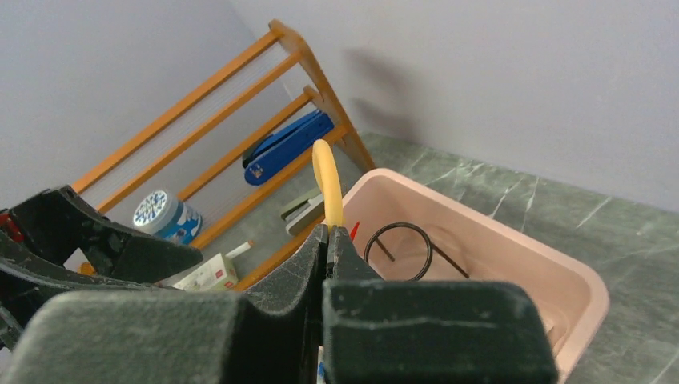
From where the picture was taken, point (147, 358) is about 30 mm away.
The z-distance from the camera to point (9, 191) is 518 mm.
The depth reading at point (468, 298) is 33 mm.
